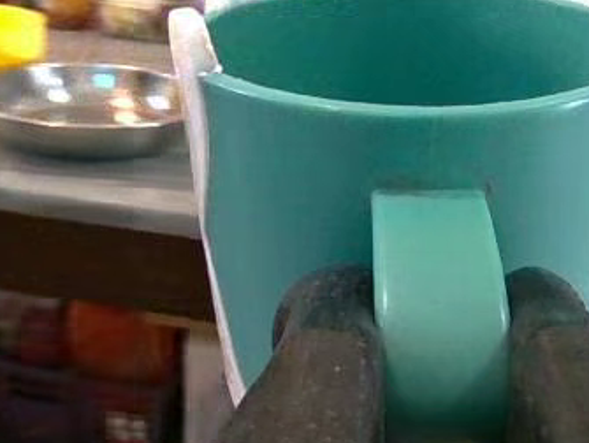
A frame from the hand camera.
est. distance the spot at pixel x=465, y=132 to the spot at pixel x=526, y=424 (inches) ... 1.5
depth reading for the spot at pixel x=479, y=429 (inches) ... 2.9
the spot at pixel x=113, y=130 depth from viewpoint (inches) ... 18.1
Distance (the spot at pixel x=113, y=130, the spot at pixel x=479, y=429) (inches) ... 16.3
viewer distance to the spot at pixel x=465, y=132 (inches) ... 3.4
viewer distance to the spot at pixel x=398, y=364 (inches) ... 2.9
